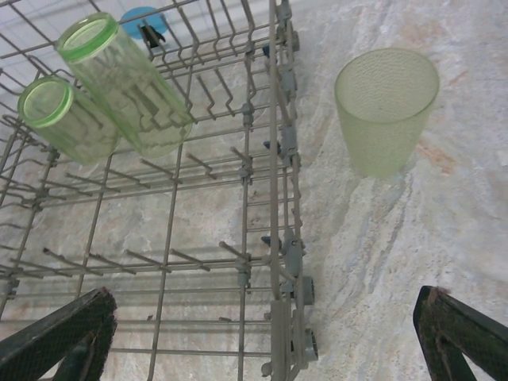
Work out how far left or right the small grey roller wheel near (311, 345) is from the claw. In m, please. Right by 0.043 m
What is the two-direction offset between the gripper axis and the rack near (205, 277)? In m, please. Left by 0.062 m and down by 0.165 m
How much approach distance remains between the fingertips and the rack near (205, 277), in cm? About 19.8 cm
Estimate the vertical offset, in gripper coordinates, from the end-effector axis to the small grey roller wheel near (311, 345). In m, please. Down by 0.159 m
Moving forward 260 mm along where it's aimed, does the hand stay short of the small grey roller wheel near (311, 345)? No
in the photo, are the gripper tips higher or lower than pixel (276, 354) Higher
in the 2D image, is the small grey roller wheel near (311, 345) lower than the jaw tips Yes
